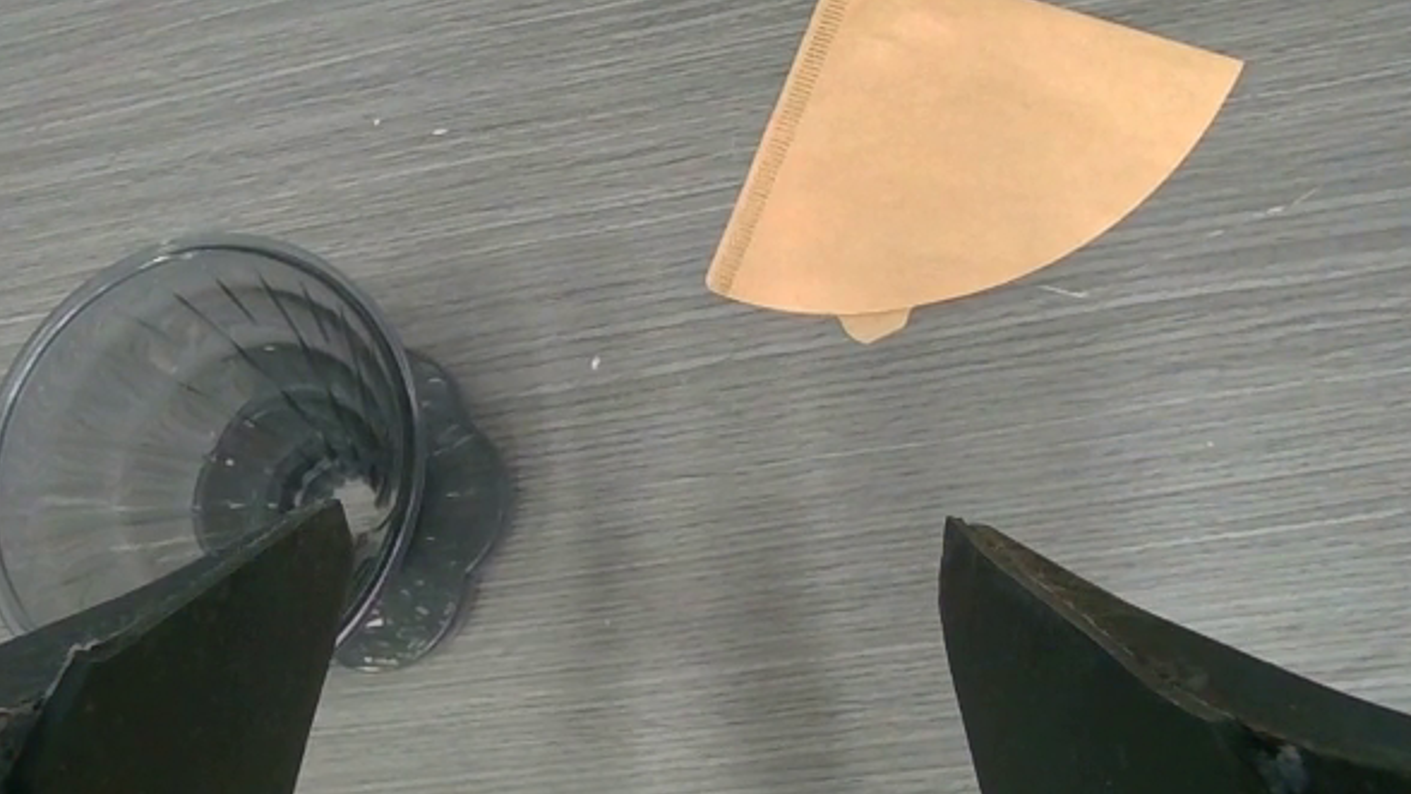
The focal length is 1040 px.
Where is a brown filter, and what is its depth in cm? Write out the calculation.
Position in the image: (987, 118)
Edges: (776, 110), (1113, 222)
Apparent size = sqrt((1113 - 776)**2 + (222 - 110)**2) = 355 px
True size ~ 9.9 cm
Distance from the camera = focal length * true size / apparent size = 1040 * 9.9 / 355 = 29.0 cm
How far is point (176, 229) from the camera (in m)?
0.33
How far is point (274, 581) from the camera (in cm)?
12.4
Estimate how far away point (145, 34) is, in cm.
34.6
